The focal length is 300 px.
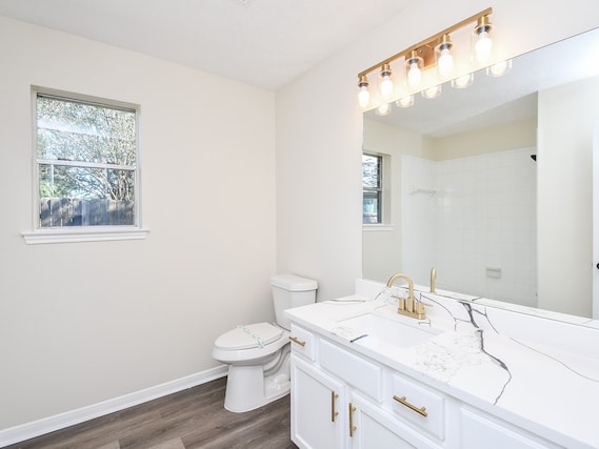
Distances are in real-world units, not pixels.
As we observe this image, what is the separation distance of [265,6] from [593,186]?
176 centimetres

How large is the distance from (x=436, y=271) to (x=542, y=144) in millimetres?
745

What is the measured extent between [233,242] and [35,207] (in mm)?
1298

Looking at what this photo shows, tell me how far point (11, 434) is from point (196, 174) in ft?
6.40

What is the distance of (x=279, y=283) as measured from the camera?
95.5 inches

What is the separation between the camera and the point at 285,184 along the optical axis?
2716mm

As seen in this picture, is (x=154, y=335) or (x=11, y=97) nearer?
(x=11, y=97)

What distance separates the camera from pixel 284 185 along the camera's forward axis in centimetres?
273

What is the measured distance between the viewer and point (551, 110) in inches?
46.9

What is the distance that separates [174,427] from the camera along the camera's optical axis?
6.40 feet

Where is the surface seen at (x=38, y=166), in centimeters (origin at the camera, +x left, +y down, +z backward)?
(168, -37, -202)

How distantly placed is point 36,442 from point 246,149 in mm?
2393

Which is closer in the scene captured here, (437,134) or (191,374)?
(437,134)

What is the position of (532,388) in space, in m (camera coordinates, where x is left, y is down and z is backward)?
(-0.67, 0.47, -0.84)

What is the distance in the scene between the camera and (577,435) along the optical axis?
65 cm

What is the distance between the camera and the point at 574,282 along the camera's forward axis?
114cm

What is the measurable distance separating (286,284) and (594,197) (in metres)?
1.82

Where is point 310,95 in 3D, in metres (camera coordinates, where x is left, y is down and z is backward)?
(-0.09, -1.03, -2.39)

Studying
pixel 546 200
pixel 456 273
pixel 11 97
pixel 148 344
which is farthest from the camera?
pixel 148 344

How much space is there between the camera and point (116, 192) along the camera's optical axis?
2.26m

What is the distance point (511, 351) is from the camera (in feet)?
3.54

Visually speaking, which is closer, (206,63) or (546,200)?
(546,200)

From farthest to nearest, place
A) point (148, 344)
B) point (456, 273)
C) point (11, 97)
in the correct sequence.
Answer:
point (148, 344) > point (11, 97) > point (456, 273)
